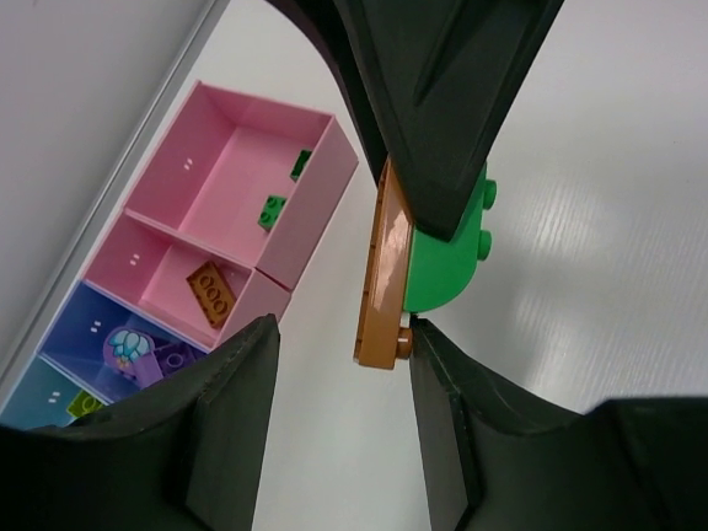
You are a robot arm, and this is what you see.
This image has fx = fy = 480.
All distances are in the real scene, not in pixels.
Determine the distance from pixel <443, 42> to pixel <129, 271>.
=> Around 434 millimetres.
Could you figure out which of pixel <650, 223> and pixel <440, 374> is farther away?
=> Pixel <650, 223>.
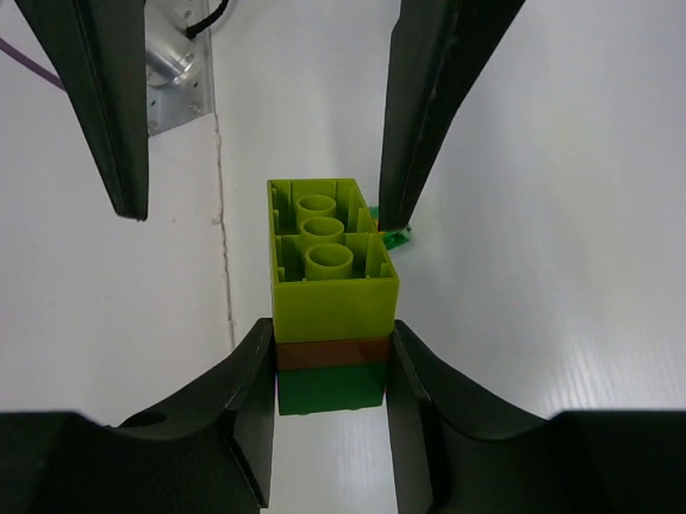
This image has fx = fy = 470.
Determine the distance from pixel <150, 95> to pixel <110, 296>.
=> Around 233 millimetres.
Could you figure out which of pixel <323, 303> and pixel <615, 70> is farther away?
=> Pixel <615, 70>.
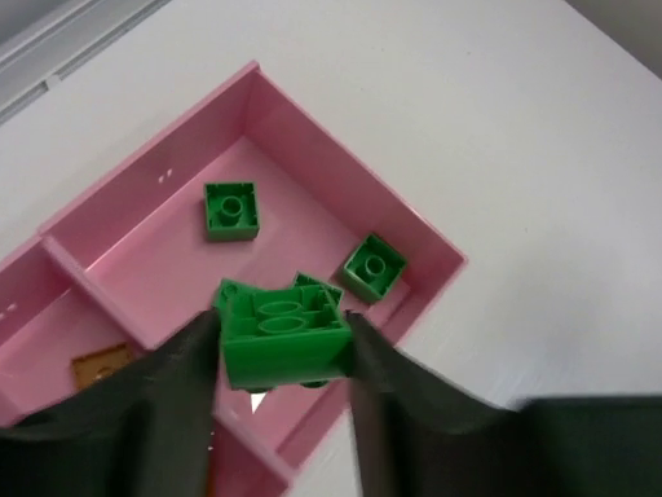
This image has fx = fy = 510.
Determine the distance from pixel <379, 223> to pixel <1, 114>.
=> Around 257 millimetres.
Could you figure out which of pixel <35, 201> and pixel <491, 355> is farther away?
=> Pixel <491, 355>.
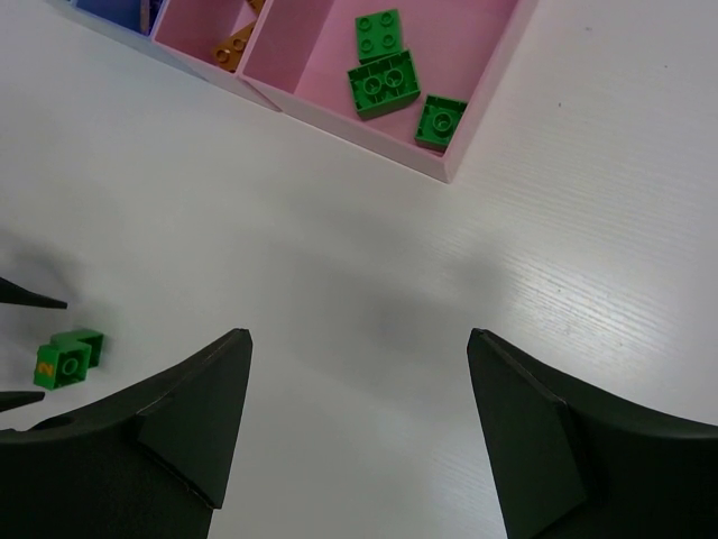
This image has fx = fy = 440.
Determine the distance from pixel <701, 355> to pixel <190, 317>.
=> Around 382 millimetres.
Could you figure out which of pixel <397, 273> and pixel <351, 121> is farther away?
=> Pixel <397, 273>.
